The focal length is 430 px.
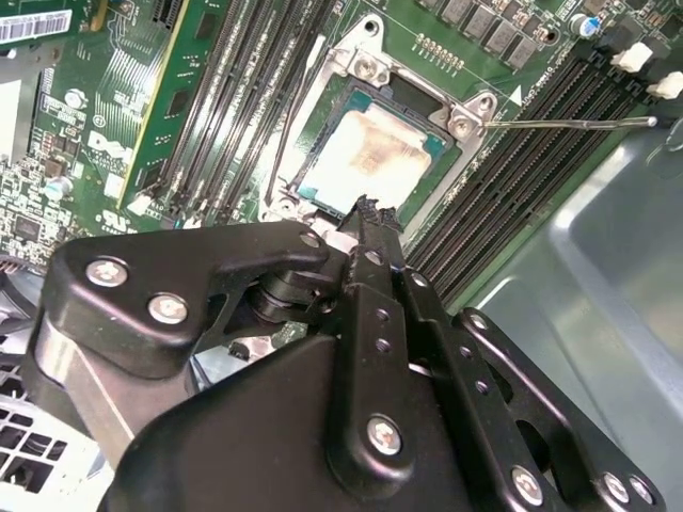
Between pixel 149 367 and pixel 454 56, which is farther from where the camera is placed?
pixel 454 56

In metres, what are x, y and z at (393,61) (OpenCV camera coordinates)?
(0.021, -0.075, 0.164)

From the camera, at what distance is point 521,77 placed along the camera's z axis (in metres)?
0.169

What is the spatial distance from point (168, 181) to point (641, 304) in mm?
196

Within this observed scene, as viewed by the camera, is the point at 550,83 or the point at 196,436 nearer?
the point at 196,436

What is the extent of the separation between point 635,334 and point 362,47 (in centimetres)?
14.3

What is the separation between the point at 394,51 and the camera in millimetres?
163

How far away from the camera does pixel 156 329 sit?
0.211 ft

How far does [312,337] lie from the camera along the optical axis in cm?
8.5

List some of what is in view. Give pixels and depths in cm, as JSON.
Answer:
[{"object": "thin locking lever", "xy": [566, 122], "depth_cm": 17.6}, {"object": "cpu", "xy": [368, 160], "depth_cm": 18.0}, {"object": "grey case wall", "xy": [598, 277], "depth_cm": 17.0}]

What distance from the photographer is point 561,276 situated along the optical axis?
0.185 metres

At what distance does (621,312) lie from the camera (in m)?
0.154

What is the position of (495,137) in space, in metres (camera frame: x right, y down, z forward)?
(0.068, -0.051, 0.182)

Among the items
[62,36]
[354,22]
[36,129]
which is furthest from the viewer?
[36,129]

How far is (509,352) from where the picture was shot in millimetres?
111

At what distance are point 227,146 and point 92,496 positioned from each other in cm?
17.4

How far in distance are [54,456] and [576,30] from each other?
0.315 metres

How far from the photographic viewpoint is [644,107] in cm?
17.3
